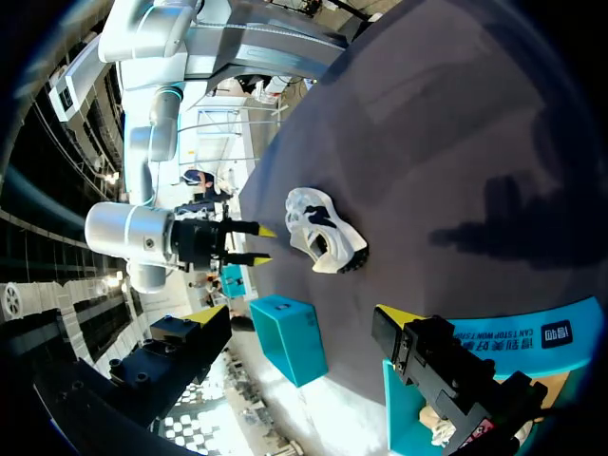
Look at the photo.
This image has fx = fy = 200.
Where along the depth axis is the spot at pixel (320, 210), counting from the camera in m?
Looks like 0.48 metres.
Guess how far the sneaker at (323, 229) is from the lens. (Unit: m)
Close to 0.43 metres.
Give the 3D distance separating the sneaker at (323, 229) and the spot at pixel (357, 204). (Unit: m)
That's roughly 0.09 metres.
What depth would a depth sensor at the camera report for the spot at pixel (142, 314) in m?
Around 4.98 metres.
what depth is the spot at pixel (222, 95) at
(Unit: m)
2.48 metres from the camera.
Range to the spot at pixel (278, 86) in m?
It's 1.92 metres away.
